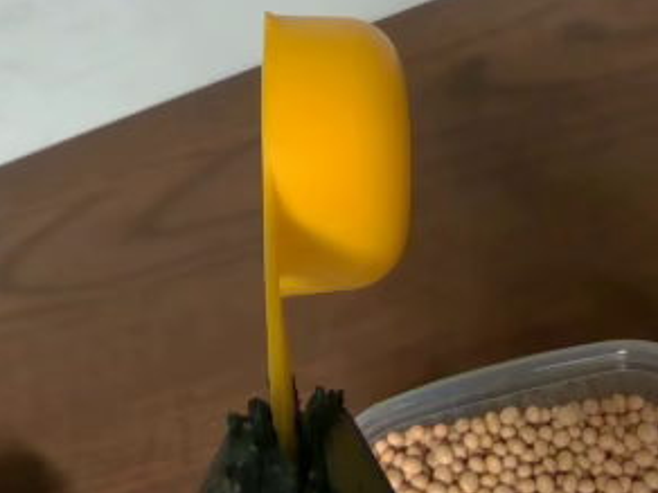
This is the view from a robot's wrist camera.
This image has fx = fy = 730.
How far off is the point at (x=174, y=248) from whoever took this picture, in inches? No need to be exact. 18 inches
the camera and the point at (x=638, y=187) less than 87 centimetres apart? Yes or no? yes
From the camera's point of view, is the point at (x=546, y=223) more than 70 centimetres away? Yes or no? no
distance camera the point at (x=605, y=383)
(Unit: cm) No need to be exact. 30 centimetres
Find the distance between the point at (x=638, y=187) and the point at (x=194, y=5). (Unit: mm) 291 millimetres
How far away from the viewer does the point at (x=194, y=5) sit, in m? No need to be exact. 0.47 metres
